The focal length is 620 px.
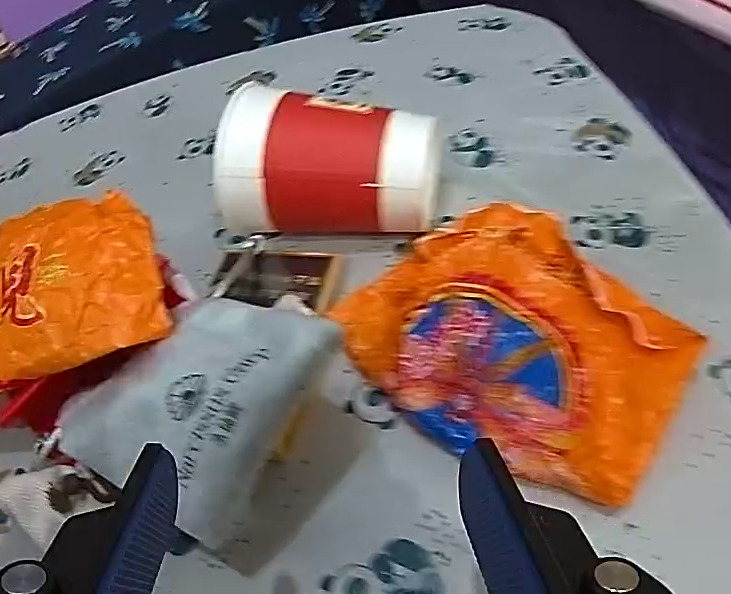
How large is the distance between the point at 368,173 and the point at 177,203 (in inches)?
5.12

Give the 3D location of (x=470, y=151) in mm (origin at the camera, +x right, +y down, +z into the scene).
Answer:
(55, -75, 312)

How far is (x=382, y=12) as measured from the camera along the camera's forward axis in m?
0.770

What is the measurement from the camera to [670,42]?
51.7 centimetres

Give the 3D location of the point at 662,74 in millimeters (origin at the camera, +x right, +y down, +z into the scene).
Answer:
(313, -231, 566)

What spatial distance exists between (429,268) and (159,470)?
0.130 m

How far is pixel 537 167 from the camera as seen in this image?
0.296 meters

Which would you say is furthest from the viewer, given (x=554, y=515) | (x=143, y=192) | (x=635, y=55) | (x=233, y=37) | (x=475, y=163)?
(x=233, y=37)

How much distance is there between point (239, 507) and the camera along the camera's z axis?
0.535 ft

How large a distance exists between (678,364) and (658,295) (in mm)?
54

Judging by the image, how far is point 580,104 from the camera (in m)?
0.330

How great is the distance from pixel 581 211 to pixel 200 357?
7.23 inches

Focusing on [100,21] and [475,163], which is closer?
[475,163]

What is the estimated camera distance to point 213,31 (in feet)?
2.095

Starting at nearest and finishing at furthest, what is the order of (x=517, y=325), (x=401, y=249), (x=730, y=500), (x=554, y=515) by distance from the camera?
(x=554, y=515) < (x=730, y=500) < (x=517, y=325) < (x=401, y=249)

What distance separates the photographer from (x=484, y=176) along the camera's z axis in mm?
297

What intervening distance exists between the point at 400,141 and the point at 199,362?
0.122m

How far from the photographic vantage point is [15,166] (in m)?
0.401

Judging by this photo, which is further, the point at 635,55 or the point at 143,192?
the point at 635,55

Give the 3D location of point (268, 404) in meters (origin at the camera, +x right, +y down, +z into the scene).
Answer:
(-0.026, 0.029, 0.163)

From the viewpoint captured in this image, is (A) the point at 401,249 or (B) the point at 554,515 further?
(A) the point at 401,249

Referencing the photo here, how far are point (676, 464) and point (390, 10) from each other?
0.739 metres

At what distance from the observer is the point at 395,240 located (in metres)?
0.276
